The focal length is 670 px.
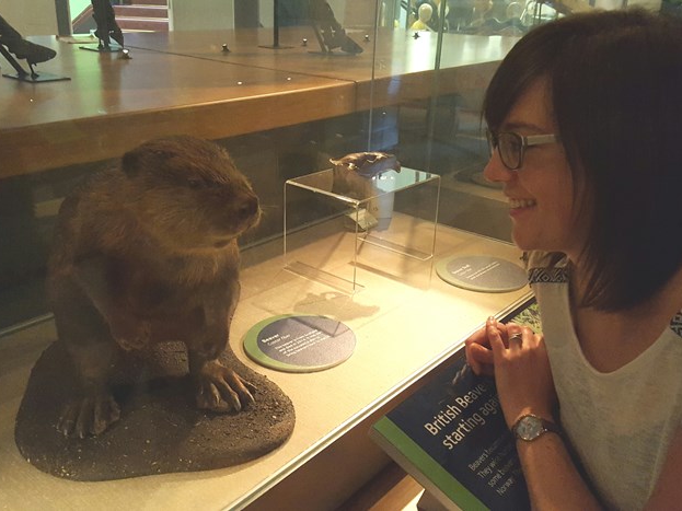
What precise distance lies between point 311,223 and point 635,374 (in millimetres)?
1250

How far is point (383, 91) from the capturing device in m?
2.11

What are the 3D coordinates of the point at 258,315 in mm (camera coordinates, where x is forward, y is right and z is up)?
(1627, -201, -147)

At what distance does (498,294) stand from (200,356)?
3.16 feet

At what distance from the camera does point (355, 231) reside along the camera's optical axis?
2.03m

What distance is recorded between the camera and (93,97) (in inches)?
51.0

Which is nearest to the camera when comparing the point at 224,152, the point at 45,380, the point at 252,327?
the point at 224,152

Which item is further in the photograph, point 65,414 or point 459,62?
point 459,62

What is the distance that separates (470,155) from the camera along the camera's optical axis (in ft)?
7.48

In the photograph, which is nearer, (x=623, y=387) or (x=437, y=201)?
(x=623, y=387)

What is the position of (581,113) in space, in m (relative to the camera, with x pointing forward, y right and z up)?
(0.75, 0.27, 0.16)

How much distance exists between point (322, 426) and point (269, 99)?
0.81 meters

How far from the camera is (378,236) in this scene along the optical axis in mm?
2085

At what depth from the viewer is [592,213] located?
2.63 ft

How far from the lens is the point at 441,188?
229 cm

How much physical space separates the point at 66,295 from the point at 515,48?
76 cm

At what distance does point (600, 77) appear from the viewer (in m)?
0.74

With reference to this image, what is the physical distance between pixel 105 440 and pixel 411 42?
1640 millimetres

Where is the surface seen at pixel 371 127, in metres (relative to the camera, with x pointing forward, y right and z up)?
(2.17, 0.10, 0.42)

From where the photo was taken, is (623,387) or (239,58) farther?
(239,58)

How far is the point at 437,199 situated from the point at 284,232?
20.6 inches

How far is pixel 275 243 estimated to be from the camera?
2.03m

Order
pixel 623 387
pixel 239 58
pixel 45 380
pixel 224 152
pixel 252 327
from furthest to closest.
pixel 239 58, pixel 252 327, pixel 45 380, pixel 224 152, pixel 623 387
